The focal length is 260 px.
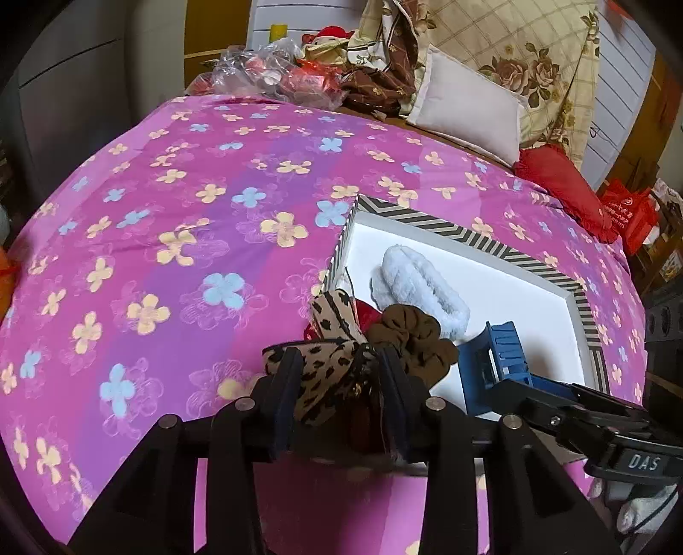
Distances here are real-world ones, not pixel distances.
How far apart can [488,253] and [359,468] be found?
25.0 centimetres

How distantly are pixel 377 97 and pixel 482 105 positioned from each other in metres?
0.363

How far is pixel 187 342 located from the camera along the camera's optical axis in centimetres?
17.0

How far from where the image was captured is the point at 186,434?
0.209 ft

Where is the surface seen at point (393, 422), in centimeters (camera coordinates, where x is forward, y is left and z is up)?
(8.0, -1.8, -4.6)

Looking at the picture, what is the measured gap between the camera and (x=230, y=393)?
0.513 feet

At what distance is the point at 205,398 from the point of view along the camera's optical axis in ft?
0.491

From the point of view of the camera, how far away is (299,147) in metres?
0.372

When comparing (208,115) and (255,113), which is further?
(255,113)

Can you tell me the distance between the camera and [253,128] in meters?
0.403

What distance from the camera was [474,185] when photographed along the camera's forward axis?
388 millimetres

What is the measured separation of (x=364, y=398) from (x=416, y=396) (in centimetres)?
5.0

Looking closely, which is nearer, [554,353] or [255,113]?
[554,353]

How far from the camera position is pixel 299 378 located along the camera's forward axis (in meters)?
0.107

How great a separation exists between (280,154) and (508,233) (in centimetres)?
36.5

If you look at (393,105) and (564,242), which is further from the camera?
(393,105)

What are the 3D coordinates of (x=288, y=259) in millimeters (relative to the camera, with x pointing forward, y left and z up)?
(233, 48, 25)

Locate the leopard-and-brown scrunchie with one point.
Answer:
(386, 342)
